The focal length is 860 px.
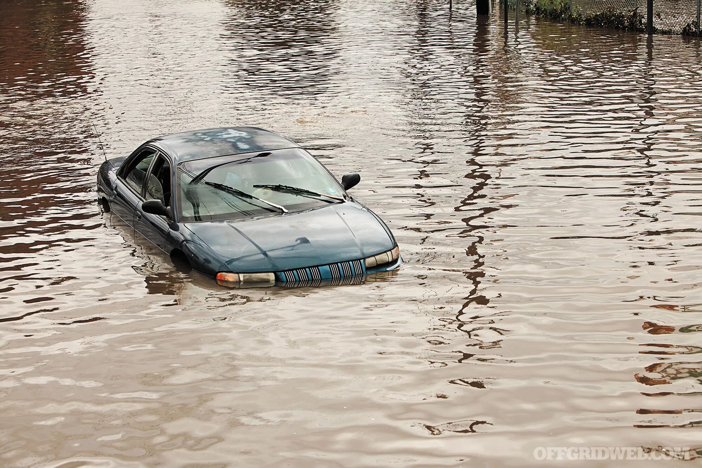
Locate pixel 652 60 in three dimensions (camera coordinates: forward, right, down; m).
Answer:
(21.67, 7.55, -4.35)

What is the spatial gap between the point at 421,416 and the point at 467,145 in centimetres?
868

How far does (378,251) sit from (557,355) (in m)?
2.21

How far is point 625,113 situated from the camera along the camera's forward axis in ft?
50.2

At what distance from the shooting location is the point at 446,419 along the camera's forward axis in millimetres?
5234

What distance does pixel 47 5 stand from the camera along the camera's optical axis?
175 feet

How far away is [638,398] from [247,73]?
63.2 ft

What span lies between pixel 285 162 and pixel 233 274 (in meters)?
1.74

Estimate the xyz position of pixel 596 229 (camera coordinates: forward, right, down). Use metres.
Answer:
(8.96, 2.54, -0.04)

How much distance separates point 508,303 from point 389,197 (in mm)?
3825

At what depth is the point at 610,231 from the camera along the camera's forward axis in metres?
8.89

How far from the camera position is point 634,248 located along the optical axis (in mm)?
8344

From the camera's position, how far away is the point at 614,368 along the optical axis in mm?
5812

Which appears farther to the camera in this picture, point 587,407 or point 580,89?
point 580,89

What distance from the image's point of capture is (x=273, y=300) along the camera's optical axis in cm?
723

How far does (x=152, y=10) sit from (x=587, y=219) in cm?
4420

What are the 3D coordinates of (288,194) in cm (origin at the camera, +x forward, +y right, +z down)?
(841, -61, -38)

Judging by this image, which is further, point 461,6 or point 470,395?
point 461,6

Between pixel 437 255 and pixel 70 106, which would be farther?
pixel 70 106

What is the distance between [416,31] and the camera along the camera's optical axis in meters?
33.1

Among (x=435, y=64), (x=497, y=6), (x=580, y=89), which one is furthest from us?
(x=497, y=6)

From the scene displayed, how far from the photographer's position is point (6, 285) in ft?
26.7

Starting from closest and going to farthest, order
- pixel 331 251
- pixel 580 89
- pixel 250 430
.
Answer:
pixel 250 430, pixel 331 251, pixel 580 89
